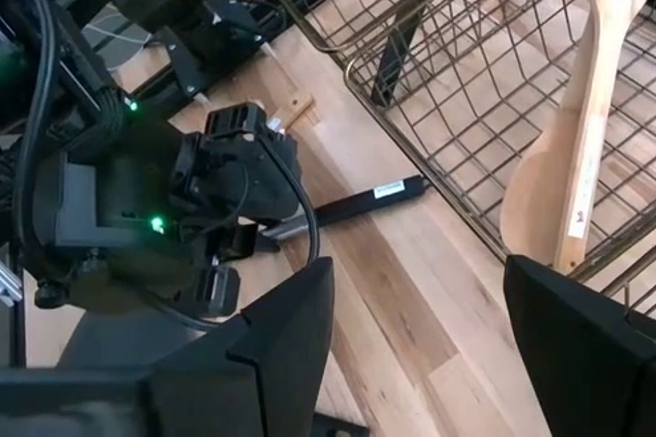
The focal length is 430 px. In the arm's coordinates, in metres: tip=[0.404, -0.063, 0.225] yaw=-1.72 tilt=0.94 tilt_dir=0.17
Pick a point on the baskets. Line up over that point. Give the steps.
Baskets: at (511, 120)
Going straight down, the gripper lands at: (535, 377)
Error right in the image: about 0.015 m, ignoring height (the point only appears left of the landing spot because of the viewpoint)
Error up in the image: about 0.213 m
Image right, in the arm's axes = (cos(yaw), sin(yaw)) = (cos(-1.72), sin(-1.72)) = (-0.149, -0.989)
Image up, in the arm's axes = (-sin(yaw), cos(yaw)) = (0.989, -0.149)
Move = error right * image right + error up * image up = 0.015 * (-0.149, -0.989) + 0.213 * (0.989, -0.149) = (0.208, -0.047) m
New position = tip + move = (0.404, -0.063) + (0.208, -0.047) = (0.612, -0.110) m
Length of the move = sqrt(0.208^2 + (-0.047)^2) = 0.213 m
Lined up before the move (within 0.02 m)? 0.213 >= 0.02, so no
